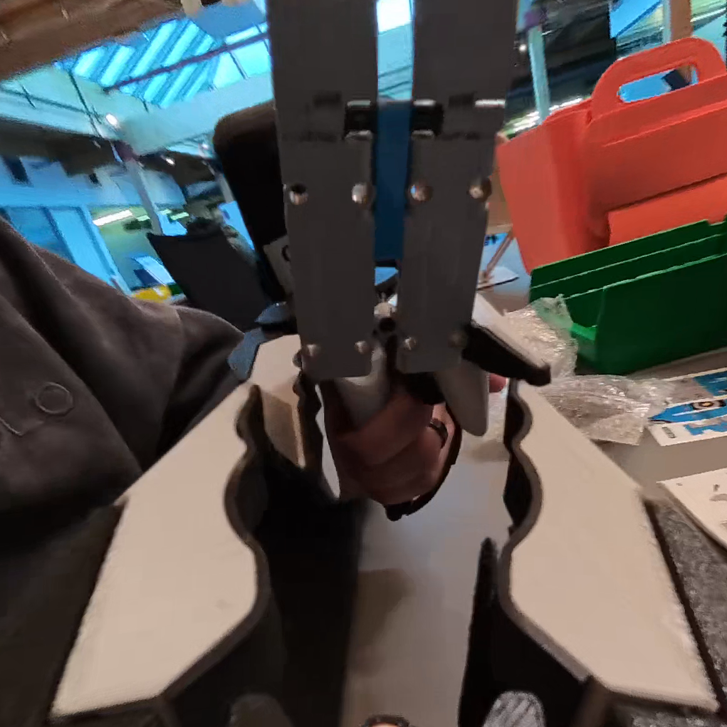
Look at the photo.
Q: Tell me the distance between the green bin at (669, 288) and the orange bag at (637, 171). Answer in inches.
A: A straight line from the green bin at (669, 288) to the orange bag at (637, 171) would be 10 inches long.
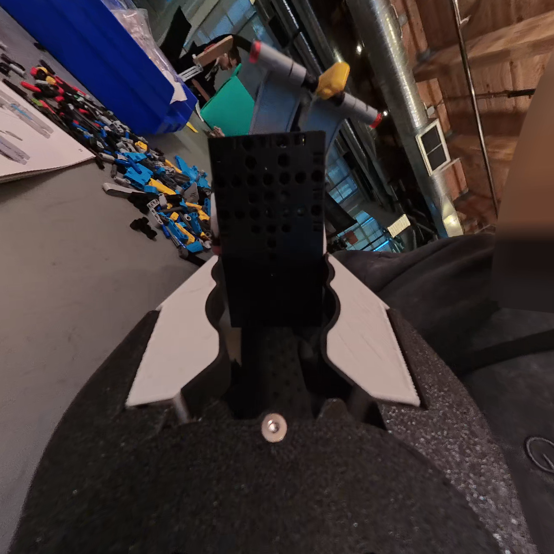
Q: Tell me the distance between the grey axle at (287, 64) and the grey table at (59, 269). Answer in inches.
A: A straight line from the grey axle at (287, 64) to the grey table at (59, 269) would be 7 inches long.
